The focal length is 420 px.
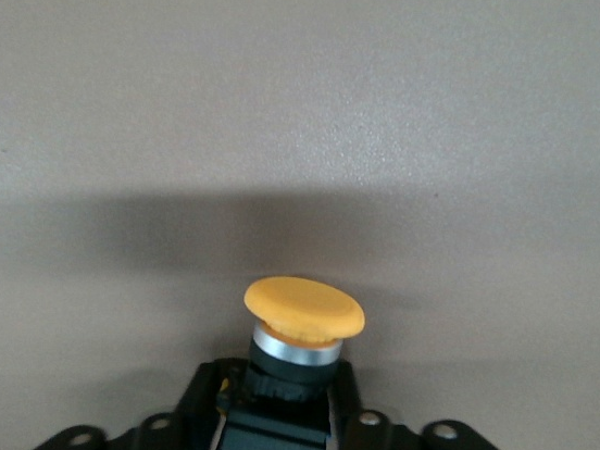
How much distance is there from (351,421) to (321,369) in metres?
0.021

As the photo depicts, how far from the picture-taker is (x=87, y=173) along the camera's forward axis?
0.148m

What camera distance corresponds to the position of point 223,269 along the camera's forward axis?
151 mm

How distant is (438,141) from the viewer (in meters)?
0.144

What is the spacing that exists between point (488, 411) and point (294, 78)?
140mm

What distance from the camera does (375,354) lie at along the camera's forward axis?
0.153 meters

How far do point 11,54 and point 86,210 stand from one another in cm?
5.8

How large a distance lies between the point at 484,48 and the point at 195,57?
9.8cm

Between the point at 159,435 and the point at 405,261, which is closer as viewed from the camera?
the point at 159,435

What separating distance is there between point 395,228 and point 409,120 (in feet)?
0.123

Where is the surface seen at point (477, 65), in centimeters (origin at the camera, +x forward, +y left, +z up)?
(14.2, -6.0, 5.4)

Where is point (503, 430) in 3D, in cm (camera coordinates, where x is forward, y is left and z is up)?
(15.4, -7.6, -7.7)

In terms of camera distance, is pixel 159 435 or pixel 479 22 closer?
pixel 159 435

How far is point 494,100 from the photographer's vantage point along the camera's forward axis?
0.143 metres

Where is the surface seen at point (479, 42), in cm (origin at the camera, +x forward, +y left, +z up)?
(14.1, -6.0, 6.1)

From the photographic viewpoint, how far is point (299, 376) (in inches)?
5.11

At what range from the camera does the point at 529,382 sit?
0.499 ft

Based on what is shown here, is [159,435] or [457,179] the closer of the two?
[159,435]

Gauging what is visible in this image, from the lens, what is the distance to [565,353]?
0.495ft

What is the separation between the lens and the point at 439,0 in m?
0.140

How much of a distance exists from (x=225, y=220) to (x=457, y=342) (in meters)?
0.095
